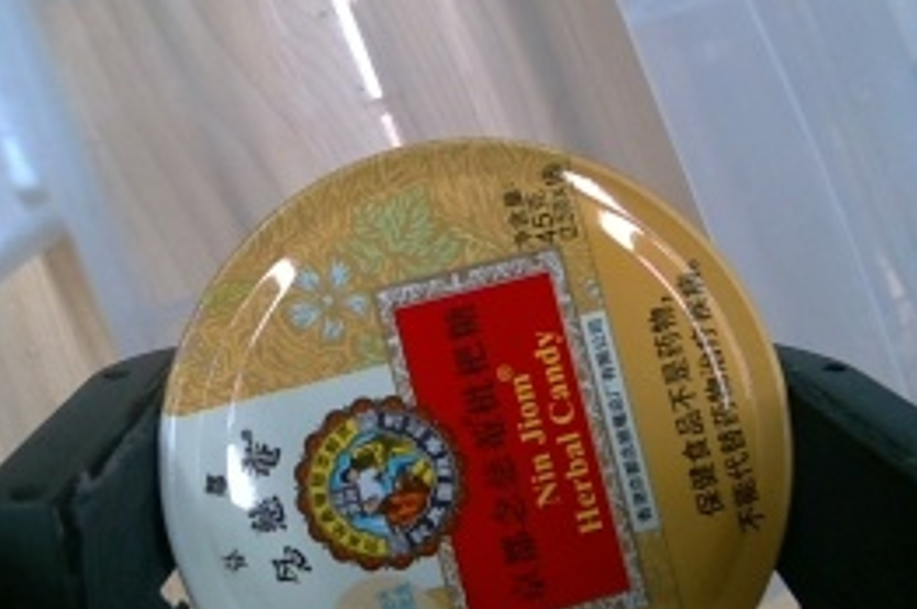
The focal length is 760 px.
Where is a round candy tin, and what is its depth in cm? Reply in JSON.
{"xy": [477, 428], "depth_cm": 7.8}
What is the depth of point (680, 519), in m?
0.078
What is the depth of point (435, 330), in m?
0.078
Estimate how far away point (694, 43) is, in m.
0.291
